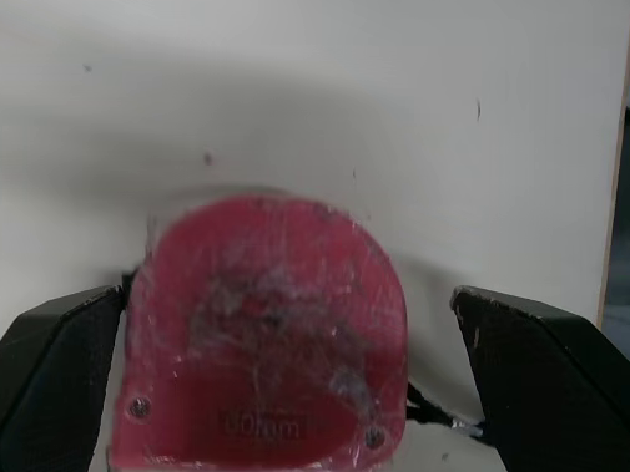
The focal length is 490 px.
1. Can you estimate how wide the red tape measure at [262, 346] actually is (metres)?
About 0.052 m.
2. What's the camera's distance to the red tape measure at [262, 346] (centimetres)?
About 8.9 cm.
